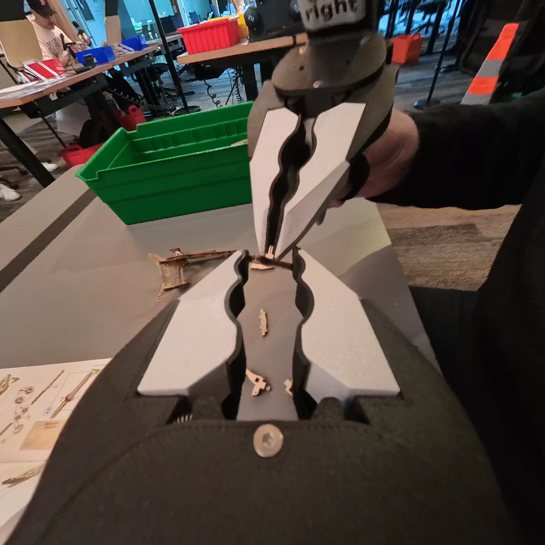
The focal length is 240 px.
Between the thin dark wooden stick at (280, 264) and the green bin at (170, 182), the nearer to the camera turns out to be the thin dark wooden stick.
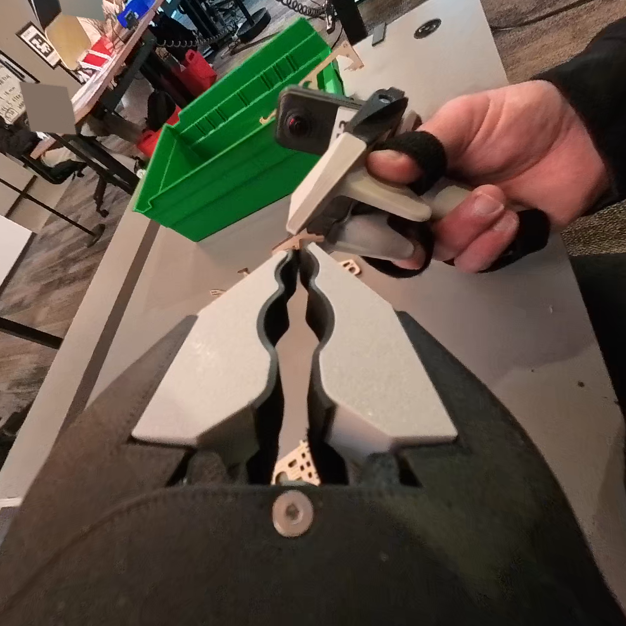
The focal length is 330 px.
Between the spot at pixel (66, 441) and the spot at pixel (286, 285), the nearer to the camera turns out to be the spot at pixel (66, 441).
